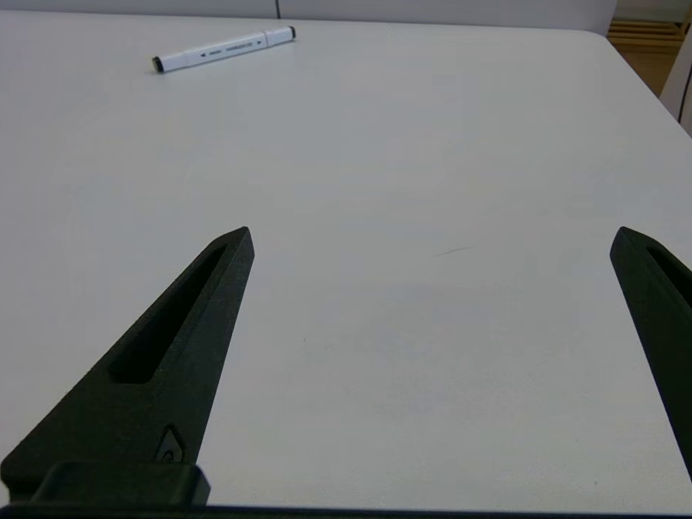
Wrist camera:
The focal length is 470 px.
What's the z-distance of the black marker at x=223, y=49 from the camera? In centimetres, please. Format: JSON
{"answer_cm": 53.5}
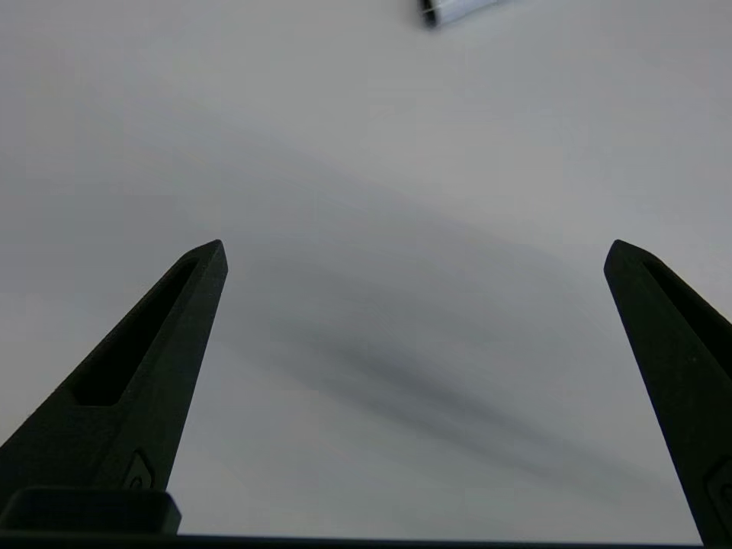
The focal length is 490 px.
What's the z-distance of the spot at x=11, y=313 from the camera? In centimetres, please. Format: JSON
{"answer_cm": 26.1}
